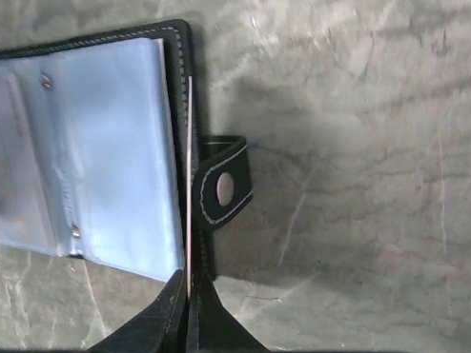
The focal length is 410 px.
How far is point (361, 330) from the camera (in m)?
0.15
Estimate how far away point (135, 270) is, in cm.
18.7
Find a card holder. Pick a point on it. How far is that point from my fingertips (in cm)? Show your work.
Where the fingertips would meet: pixel (191, 278), depth ≈ 14.9 cm
Card holder: pixel (97, 200), depth ≈ 18.4 cm
Ahead = object depth - fingertip depth = 18.4 - 14.9 = 3.5 cm
Right of the fingertips ≈ -4.3 cm
Down from the fingertips ≈ -3.0 cm
Distance = √(ahead² + right² + down²) = √(3.5² + (-4.3)² + (-3.0)²) = 6.3 cm
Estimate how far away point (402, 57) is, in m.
0.12
